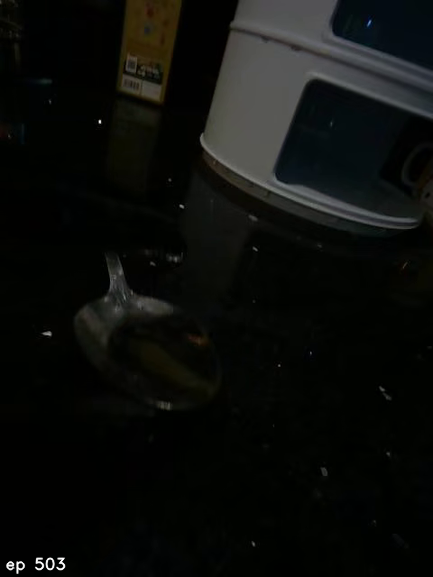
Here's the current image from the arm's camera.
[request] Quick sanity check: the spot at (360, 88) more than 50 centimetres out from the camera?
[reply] No
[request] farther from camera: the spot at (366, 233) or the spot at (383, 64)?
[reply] Between the spot at (366, 233) and the spot at (383, 64), the object deeper in the scene is the spot at (366, 233).
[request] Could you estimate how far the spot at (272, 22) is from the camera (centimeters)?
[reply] The distance from the camera to the spot at (272, 22) comes out to 25.8 centimetres.
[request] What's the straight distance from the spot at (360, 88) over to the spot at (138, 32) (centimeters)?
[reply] In the real scene, the spot at (360, 88) and the spot at (138, 32) are separated by 35.1 centimetres, point to point.
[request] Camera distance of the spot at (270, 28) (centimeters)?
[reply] The range from the camera to the spot at (270, 28) is 26.0 centimetres.
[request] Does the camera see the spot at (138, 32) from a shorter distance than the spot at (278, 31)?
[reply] No
